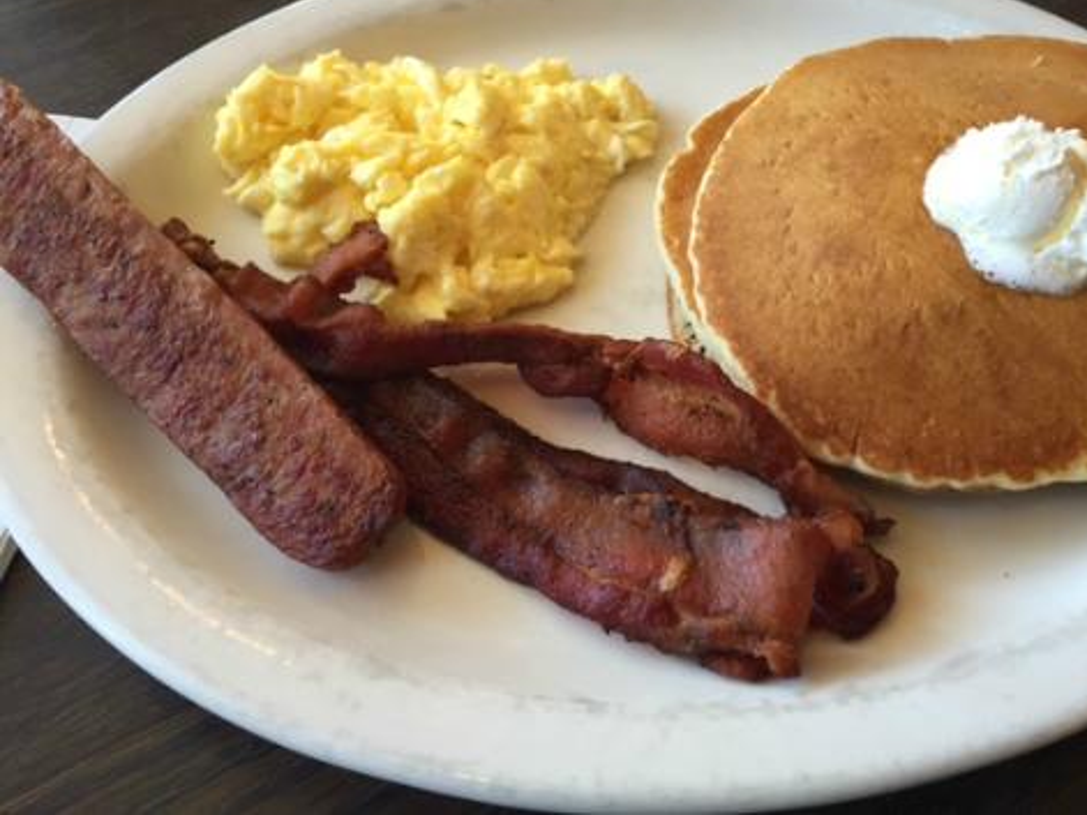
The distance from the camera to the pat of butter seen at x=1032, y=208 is 42 centimeters.
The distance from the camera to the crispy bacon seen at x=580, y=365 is 43 centimeters.
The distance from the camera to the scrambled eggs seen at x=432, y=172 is 46 centimeters.
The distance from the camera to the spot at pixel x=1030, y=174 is 42 centimeters.
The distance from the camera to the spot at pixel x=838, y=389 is 42 centimeters.
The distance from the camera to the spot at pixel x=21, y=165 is 43 centimeters.
